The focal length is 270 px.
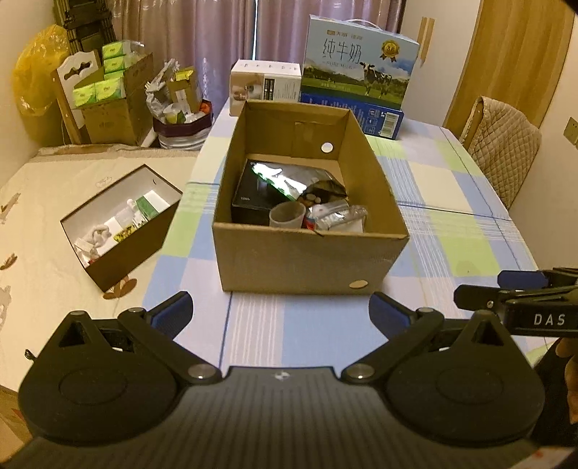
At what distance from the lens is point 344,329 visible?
0.327 metres

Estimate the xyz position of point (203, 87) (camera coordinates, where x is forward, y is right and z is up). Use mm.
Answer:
(1554, -516, 930)

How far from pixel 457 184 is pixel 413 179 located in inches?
5.76

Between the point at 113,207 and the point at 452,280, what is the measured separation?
36.13 inches

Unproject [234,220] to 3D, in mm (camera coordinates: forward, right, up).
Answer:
(413, -73, 12)

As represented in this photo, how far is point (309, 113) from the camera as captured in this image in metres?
0.489

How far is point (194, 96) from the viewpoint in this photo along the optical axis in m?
1.079

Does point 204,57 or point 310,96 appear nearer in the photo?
point 310,96

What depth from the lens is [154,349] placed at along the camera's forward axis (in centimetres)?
6.6

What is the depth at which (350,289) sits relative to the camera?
1.137 feet

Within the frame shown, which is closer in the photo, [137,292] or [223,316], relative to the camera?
[223,316]

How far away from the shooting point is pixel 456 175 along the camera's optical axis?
0.610 meters

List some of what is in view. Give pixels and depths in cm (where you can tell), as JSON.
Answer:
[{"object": "grey cup", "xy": [286, 215], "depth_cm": 37.0}, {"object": "milk carton", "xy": [358, 69], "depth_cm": 55.2}, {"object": "cardboard box", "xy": [311, 230]}, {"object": "black box", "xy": [249, 194], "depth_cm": 41.0}, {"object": "checked tablecloth", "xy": [451, 230], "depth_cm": 47.2}, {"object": "silver foil bag", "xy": [289, 176], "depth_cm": 37.6}]

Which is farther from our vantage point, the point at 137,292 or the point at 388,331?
the point at 137,292

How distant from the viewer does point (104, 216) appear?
0.727 meters

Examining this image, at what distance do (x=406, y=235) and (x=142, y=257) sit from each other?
0.640 metres

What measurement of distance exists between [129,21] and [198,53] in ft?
1.959

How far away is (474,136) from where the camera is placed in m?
0.752
